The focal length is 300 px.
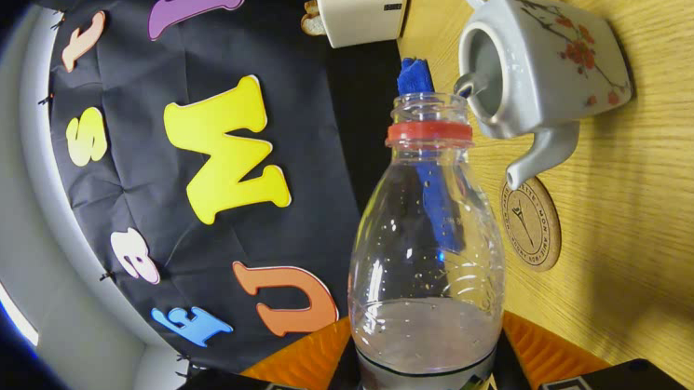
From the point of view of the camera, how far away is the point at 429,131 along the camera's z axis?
9.3cm

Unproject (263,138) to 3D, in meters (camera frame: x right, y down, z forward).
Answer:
(-0.200, -0.145, 0.665)

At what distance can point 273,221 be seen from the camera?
0.717 meters

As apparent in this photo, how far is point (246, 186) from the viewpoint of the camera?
69.8 centimetres

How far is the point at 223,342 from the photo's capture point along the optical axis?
0.893 metres

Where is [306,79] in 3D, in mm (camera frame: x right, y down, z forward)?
(-103, -289, 624)

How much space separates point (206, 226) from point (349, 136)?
0.476 meters

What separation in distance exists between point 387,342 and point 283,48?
70.6cm

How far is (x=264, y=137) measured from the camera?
66.5 centimetres

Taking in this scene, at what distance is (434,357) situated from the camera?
0.086m

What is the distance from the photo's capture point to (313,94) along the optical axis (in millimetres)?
630

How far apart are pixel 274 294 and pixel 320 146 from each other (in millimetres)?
480

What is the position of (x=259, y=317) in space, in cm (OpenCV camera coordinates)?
(-29.2, 41.6, 82.4)

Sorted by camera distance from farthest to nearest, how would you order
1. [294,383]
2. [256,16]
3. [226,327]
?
[226,327], [256,16], [294,383]

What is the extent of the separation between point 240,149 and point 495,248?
675 millimetres

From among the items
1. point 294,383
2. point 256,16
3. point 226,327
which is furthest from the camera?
point 226,327

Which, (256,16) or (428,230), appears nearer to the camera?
(428,230)

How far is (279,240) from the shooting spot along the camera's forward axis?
729mm

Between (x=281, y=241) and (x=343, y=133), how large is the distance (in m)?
0.332

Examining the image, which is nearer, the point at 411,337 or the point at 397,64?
the point at 411,337

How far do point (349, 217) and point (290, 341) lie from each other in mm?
519

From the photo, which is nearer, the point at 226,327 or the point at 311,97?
the point at 311,97

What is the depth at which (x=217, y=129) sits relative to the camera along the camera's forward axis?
0.675m
